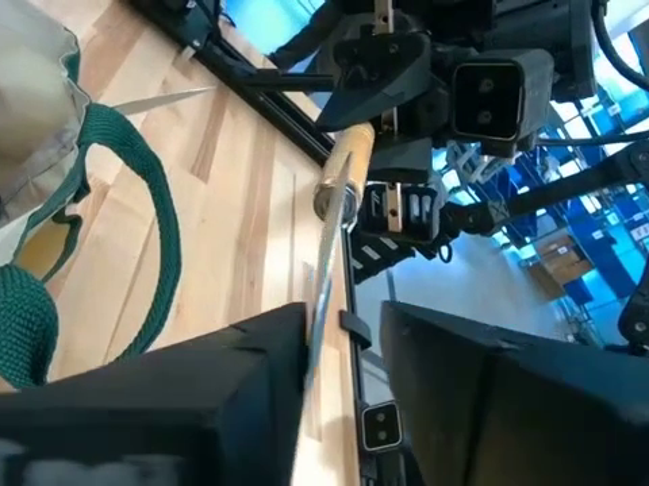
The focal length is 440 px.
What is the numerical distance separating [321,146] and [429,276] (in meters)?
2.82

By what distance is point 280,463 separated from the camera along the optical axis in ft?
0.22

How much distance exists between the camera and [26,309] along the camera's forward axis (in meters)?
0.13

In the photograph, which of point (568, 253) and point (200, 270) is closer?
point (200, 270)

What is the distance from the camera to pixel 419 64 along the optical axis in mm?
238

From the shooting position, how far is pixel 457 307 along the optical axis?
3512mm

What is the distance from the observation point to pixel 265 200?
548mm

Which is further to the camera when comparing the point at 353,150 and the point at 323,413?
the point at 323,413

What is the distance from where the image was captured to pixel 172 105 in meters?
0.49

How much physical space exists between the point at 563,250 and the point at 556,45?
5.13 m

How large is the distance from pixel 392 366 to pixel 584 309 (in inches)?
214.68

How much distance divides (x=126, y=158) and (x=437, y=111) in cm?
17.5

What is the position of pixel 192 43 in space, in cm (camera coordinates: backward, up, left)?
(-55.9, 25.8, 17.1)

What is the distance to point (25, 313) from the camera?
130 mm

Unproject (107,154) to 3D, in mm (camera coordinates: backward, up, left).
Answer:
(-386, 80, 196)

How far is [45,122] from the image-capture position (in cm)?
22.3

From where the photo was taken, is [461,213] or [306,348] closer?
[306,348]

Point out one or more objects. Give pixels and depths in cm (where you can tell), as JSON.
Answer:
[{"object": "green loop handle", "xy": [134, 230], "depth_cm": 36.8}, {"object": "thin blade", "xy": [315, 317]}]
